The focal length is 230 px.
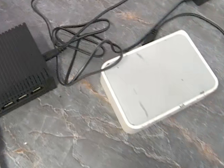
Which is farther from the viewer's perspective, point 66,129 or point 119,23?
point 119,23

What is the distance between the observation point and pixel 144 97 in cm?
21.8

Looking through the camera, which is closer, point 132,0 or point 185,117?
point 185,117

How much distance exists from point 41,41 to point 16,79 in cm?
6.3

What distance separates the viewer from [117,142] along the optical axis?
0.22 metres

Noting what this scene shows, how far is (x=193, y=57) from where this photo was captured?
24.0 centimetres

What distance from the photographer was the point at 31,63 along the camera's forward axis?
217 mm

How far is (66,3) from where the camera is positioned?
278mm

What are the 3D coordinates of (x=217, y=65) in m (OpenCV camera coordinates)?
(0.118, -0.019, 0.267)

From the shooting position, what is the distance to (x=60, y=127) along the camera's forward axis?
0.22 metres

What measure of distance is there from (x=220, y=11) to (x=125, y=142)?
0.656 feet

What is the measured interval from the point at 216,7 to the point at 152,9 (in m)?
0.08

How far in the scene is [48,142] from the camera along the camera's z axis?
8.49 inches

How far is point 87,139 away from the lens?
0.22 m

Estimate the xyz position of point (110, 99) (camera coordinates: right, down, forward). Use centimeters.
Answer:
(-0.2, 1.4, 22.8)

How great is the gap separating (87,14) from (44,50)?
6.7 cm

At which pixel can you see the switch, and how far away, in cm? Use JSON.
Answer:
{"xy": [2, 62], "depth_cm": 21.5}
